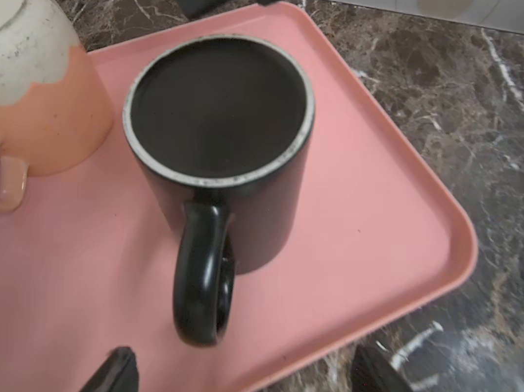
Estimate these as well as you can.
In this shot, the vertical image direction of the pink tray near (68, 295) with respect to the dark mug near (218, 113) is down.
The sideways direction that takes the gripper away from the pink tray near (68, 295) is right.
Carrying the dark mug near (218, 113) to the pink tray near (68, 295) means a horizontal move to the left in the frame.
